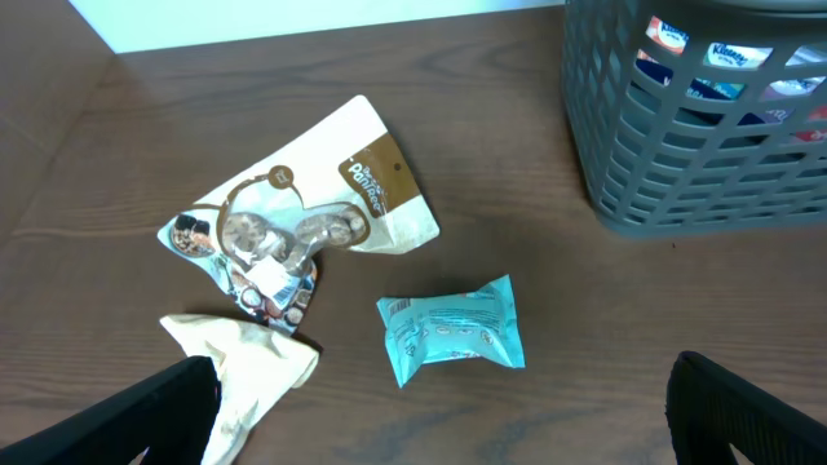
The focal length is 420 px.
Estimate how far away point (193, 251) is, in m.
0.382
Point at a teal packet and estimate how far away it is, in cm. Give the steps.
Location: (455, 327)
Opposite edges: (386, 345), (516, 321)
Size in pixels = √((516 − 386)² + (345 − 321)²) = 132 px
Real size ≈ 11.1 cm
Depth = focal length × real size ÷ size in pixels = 420 × 11.1 ÷ 132 = 35.3 cm
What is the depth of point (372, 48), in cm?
59.6
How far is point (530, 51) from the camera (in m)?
0.547
